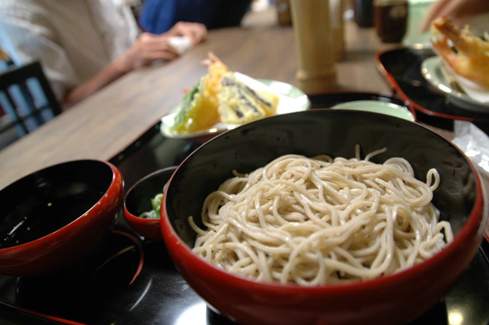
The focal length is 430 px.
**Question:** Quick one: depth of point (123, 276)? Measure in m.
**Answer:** About 0.307 metres.

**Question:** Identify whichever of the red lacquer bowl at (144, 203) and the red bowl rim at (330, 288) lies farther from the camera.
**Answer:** The red lacquer bowl, it's more distant.

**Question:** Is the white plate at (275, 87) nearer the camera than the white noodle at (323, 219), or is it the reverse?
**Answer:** the white noodle

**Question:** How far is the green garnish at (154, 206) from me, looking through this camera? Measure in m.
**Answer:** Looks like 0.342 metres.

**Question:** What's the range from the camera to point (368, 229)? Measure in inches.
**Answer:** Estimated at 10.6 inches.

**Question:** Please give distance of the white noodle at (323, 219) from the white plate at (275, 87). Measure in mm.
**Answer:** ~264 millimetres

